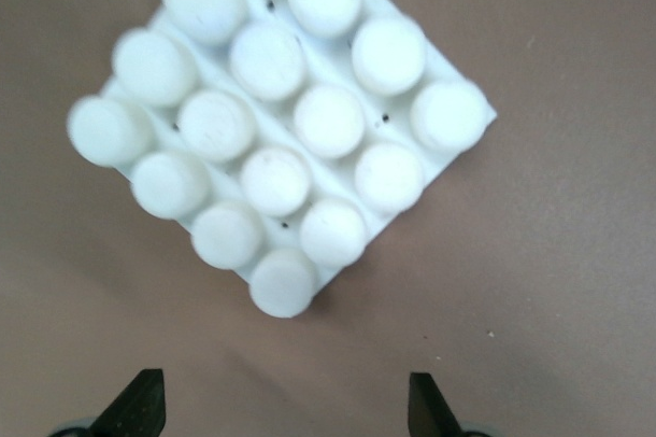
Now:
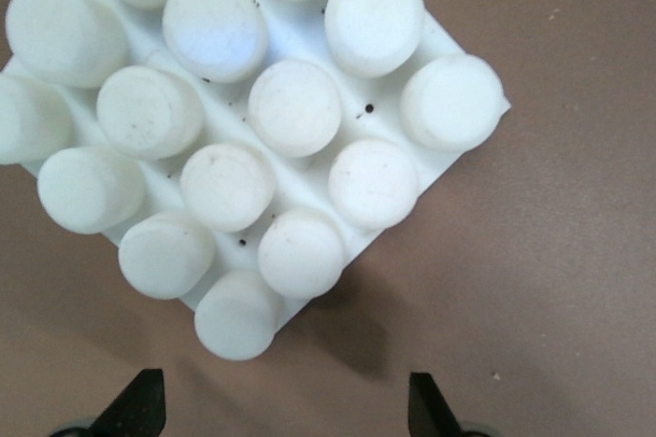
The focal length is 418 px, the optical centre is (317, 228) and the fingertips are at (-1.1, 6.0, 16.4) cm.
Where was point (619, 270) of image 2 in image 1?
[590, 245]
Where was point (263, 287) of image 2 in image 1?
[303, 259]
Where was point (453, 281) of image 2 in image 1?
[454, 255]
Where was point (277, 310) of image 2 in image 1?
[315, 277]
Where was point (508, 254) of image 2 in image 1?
[498, 233]
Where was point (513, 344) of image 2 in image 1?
[504, 308]
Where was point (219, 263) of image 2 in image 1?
[267, 242]
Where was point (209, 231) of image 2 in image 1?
[260, 217]
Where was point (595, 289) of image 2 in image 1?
[570, 261]
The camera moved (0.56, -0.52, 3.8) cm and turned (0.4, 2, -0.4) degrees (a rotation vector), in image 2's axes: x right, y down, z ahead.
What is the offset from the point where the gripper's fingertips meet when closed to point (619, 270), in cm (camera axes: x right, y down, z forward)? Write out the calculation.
In image 1: (590, 245)
Lens distortion: small
Without the rotation = (590, 245) rotated by (-0.4, -2, 0.4) degrees = (570, 249)
Shift in x = 570 - 619 = -49 px
Pixels from centre = 570 - 317 = 253 px
Depth = (focal length * move right - pixels from centre * move ahead) / shift = (418 * 0.56 - 253 * 3.8) / (-49) = (234.08 - 961.4) / (-49) = -727.32 / (-49) = 14.8 cm
Right of the camera ~ 10.9 cm
Down from the camera ~ 1.5 cm
Offset = (right, down, depth) - fingertips = (10.9, 1.5, 14.8) - (-1.1, 6.0, 16.4) = (12.0, -4.5, -1.6) cm
Would closing now pinch that exact spot? no
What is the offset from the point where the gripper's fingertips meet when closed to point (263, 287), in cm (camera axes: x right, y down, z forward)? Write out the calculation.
In image 1: (303, 259)
Lens distortion: small
Without the rotation = (303, 259) rotated by (-0.4, -2, 0.4) degrees = (288, 262)
Shift in x = 288 - 263 = 25 px
Pixels from centre = 288 - 317 = -29 px
Depth = (focal length * move right - pixels from centre * move ahead) / shift = (418 * 0.56 - (-29) * 3.8) / 25 = (234.08 - (-110.2)) / 25 = 344.28 / 25 = 13.8 cm
Right of the camera = (x - centre x) * depth / focal length = (263 - 317) * 13.8 / 418 = -1.8 cm
Down from the camera = (y - centre y) * depth / focal length = (287 - 228) * 13.8 / 418 = 1.9 cm
Offset = (right, down, depth) - fingertips = (-1.8, 1.9, 13.8) - (-1.1, 6.0, 16.4) = (-0.7, -4.1, -2.6) cm
Would closing now pinch that exact spot? no
